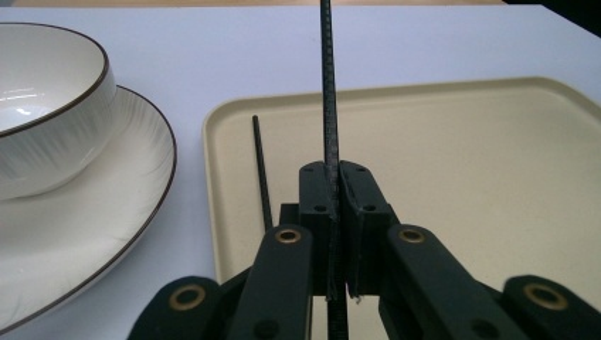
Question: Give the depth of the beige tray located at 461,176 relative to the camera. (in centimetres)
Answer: about 23.5 centimetres

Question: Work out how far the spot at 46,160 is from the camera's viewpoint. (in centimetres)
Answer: about 14.4 centimetres

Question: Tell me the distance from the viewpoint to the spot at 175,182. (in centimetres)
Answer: about 20.7 centimetres

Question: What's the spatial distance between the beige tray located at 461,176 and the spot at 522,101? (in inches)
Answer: about 6.0 inches

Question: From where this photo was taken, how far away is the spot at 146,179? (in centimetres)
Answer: about 19.3 centimetres

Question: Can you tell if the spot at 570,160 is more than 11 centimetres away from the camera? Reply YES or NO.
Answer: YES

